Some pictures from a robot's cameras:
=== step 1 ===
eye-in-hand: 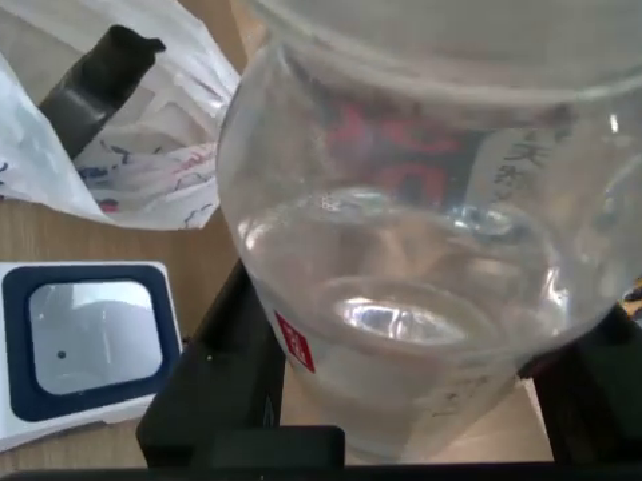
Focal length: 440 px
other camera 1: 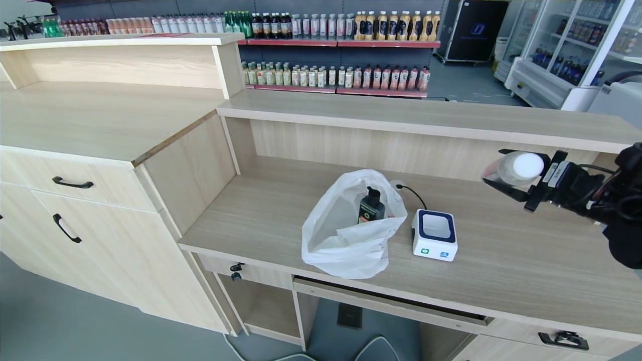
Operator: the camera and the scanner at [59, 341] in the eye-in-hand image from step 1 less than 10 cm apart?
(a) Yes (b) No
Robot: b
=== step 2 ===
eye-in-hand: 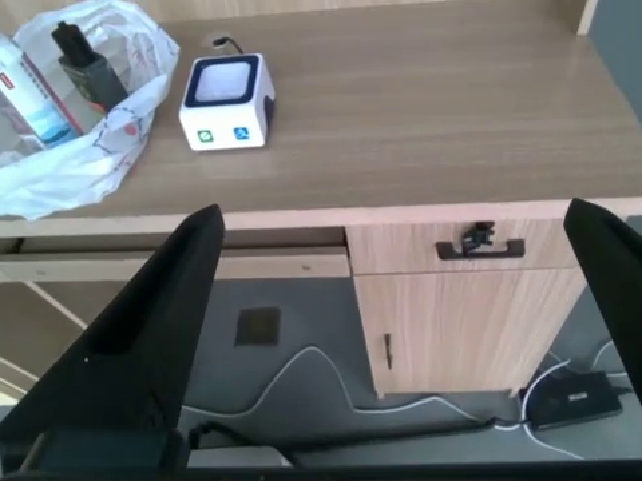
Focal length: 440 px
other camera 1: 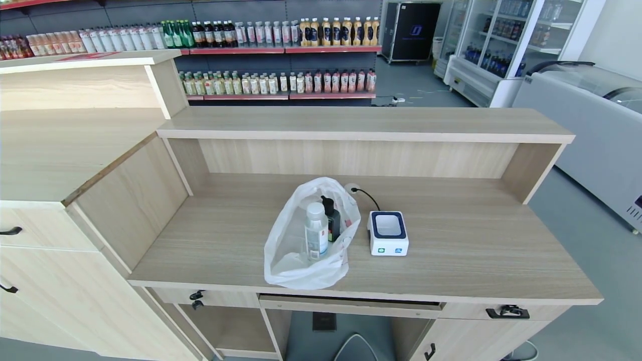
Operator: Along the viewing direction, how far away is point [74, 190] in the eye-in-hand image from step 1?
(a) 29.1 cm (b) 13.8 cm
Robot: a
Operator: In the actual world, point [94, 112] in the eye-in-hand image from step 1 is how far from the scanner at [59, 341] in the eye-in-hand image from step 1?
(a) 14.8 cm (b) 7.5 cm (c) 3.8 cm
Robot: a
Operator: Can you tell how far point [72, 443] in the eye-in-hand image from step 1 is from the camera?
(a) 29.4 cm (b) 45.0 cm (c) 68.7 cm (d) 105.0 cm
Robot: a
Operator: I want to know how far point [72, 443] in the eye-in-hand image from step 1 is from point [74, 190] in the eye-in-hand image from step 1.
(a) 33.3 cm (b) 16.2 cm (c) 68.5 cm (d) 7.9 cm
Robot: b
